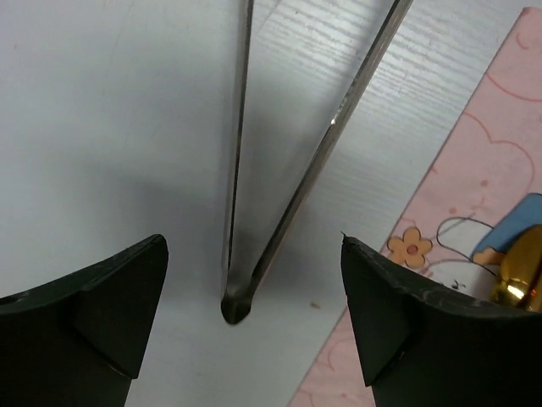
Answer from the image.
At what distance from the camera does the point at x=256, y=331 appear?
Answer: ~0.218 m
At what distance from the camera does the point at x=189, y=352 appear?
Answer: ~0.227 m
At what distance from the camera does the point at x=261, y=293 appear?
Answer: ~0.207 m
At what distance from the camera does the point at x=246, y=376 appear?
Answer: ~0.232 m
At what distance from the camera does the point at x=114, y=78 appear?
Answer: ~0.166 m
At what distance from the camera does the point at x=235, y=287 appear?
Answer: ~0.206 m
